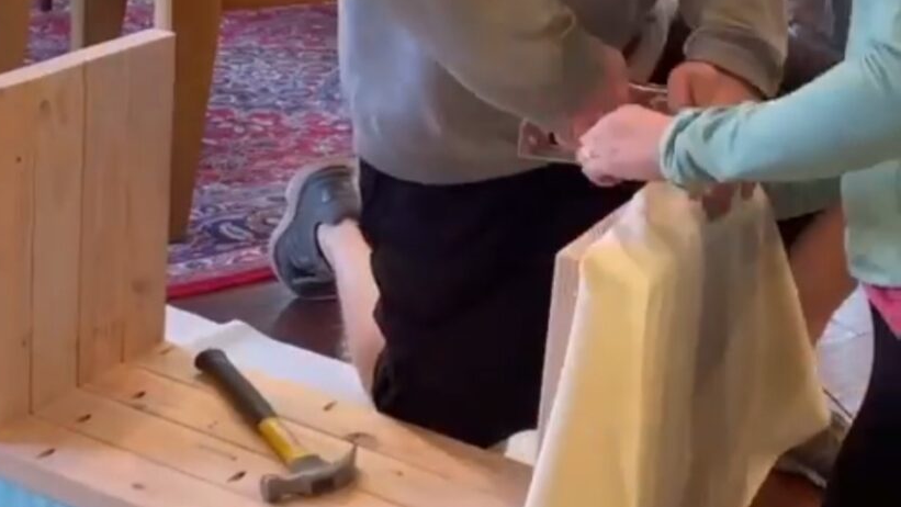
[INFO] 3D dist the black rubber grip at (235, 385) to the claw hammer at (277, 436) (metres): 0.17
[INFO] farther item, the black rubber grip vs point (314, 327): point (314, 327)
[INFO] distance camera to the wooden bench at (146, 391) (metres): 3.90
